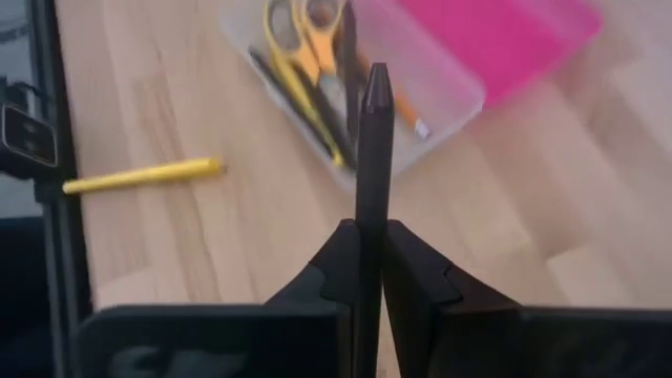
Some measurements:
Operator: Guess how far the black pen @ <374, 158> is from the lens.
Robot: 9.6 cm
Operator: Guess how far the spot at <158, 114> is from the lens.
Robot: 31.2 cm
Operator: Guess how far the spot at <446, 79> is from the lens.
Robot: 28.9 cm
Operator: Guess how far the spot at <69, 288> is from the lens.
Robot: 25.8 cm
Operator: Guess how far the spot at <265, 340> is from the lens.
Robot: 3.3 cm
